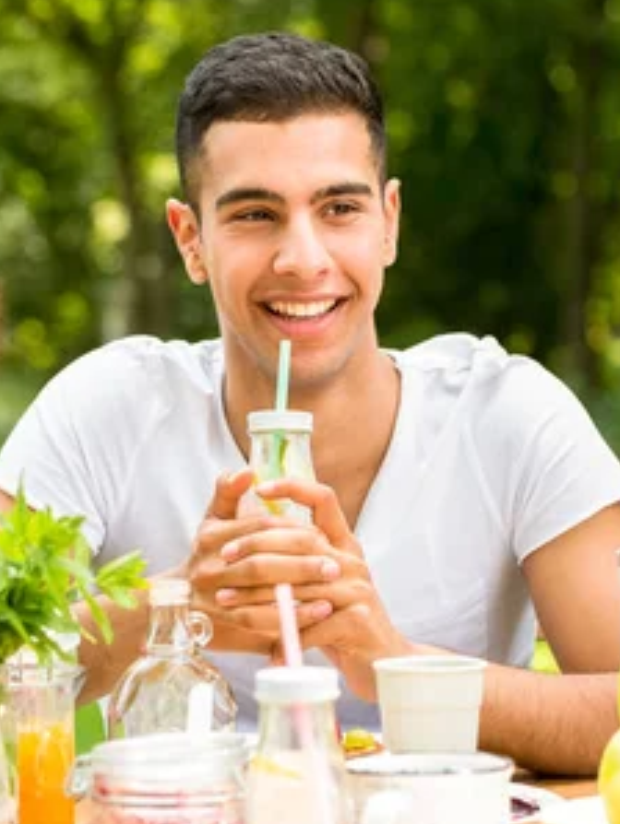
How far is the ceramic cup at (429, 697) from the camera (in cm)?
226.4
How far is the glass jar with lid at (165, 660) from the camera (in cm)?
248.6
